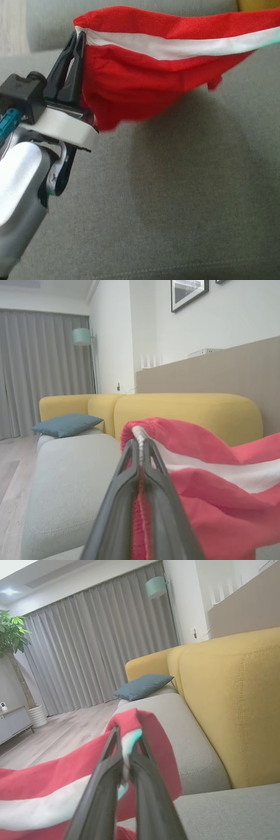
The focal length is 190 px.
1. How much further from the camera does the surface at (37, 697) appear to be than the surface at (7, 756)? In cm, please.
Around 158 centimetres.
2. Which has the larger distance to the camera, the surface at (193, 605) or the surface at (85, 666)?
The surface at (85, 666).
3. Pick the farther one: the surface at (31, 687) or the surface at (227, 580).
The surface at (31, 687).
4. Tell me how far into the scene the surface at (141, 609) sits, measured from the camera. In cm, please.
Around 347 centimetres.
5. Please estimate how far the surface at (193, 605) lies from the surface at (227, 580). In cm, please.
Around 42 centimetres.
